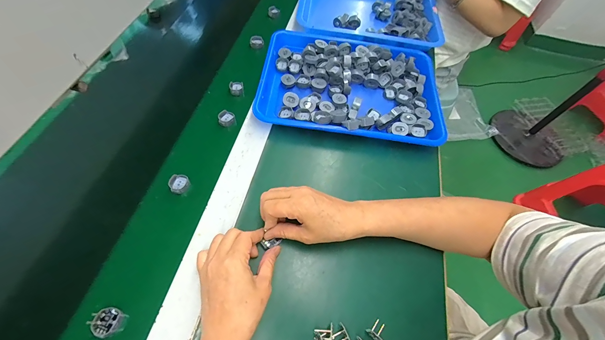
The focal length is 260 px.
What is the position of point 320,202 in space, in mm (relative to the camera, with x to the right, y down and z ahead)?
(21, 39, 322)

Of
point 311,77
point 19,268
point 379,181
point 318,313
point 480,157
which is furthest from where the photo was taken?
point 480,157

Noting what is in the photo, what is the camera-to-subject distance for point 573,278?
0.771 ft

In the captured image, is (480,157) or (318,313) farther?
(480,157)

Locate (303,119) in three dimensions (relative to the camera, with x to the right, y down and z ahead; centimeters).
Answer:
(0.2, -8.6, 44.6)

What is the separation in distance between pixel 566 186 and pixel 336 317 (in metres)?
1.218

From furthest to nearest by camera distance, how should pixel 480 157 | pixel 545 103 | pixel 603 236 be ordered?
1. pixel 545 103
2. pixel 480 157
3. pixel 603 236

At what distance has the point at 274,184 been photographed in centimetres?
40.3

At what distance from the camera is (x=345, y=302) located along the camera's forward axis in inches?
13.06

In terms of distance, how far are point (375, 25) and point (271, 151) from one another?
0.438 m

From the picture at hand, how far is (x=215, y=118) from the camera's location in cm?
47.0

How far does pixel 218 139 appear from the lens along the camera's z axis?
455mm

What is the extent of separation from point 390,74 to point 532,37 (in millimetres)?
1996

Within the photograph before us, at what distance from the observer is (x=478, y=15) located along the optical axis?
0.636 meters

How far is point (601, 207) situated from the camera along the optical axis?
1.216m

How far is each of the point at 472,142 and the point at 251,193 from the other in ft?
4.448

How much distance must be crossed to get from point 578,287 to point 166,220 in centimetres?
46.4

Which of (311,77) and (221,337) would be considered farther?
(311,77)

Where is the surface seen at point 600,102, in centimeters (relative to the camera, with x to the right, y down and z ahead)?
(165.5, -37.6, 146.6)

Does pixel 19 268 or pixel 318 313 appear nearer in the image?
pixel 318 313

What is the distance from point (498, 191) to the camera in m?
1.375

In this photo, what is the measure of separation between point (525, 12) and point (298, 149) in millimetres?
606

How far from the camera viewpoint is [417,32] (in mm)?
591
